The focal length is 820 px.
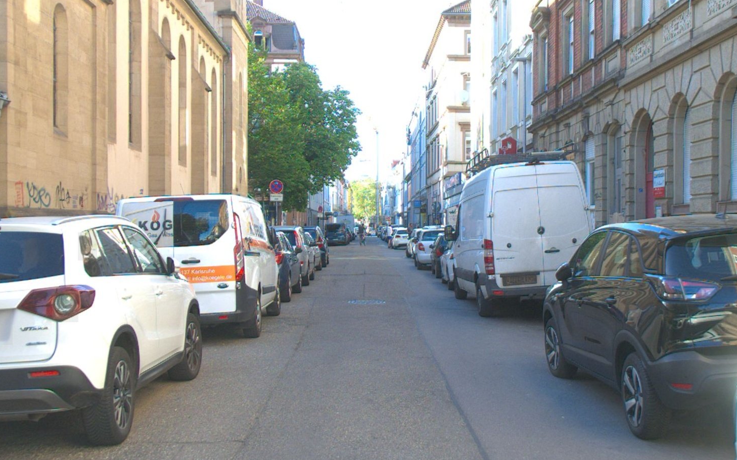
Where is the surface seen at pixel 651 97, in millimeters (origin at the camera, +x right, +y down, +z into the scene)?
(5986, -2681, 17114)

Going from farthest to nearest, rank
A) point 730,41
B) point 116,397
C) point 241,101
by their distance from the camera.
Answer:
point 241,101
point 730,41
point 116,397

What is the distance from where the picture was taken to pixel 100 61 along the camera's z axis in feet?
60.6

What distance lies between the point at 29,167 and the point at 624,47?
13081mm

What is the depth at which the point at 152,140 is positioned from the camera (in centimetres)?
2456

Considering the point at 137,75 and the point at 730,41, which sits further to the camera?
the point at 137,75

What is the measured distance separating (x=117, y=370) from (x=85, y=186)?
12888 mm

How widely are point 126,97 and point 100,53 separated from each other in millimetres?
3720

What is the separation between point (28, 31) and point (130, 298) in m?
10.1

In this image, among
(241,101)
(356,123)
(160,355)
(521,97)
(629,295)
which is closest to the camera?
(629,295)

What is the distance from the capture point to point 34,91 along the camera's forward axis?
15027 millimetres

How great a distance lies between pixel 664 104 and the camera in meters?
16.4

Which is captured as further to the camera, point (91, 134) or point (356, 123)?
point (356, 123)

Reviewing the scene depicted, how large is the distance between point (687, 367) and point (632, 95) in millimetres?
13787

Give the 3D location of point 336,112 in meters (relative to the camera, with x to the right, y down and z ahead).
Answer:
(-2.21, -7.69, 56.10)

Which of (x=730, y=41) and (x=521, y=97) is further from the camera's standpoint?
(x=521, y=97)

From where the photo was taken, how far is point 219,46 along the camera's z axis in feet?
114

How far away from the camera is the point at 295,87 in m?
53.7

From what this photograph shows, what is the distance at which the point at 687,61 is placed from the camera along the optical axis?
600 inches

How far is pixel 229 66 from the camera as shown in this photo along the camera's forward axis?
36.8 metres

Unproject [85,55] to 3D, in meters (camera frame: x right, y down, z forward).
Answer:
(-6.10, -3.58, 17.72)

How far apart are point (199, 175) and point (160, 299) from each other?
24.1 metres

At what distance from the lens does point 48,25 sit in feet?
51.2
